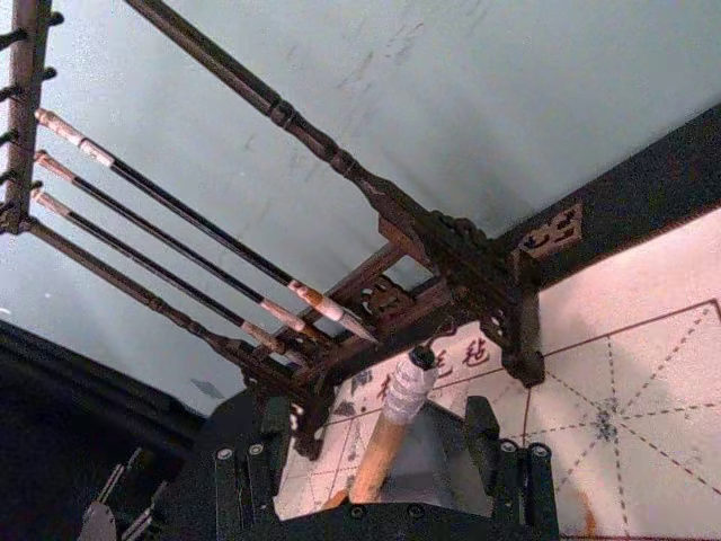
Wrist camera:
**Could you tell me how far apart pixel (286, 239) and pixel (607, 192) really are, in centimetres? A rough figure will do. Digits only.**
31

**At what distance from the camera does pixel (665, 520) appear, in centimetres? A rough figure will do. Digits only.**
17

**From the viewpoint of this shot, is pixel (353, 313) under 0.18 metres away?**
no

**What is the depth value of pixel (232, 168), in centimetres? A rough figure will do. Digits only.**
42

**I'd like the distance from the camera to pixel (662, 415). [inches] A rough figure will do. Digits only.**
7

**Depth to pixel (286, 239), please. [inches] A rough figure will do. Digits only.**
19

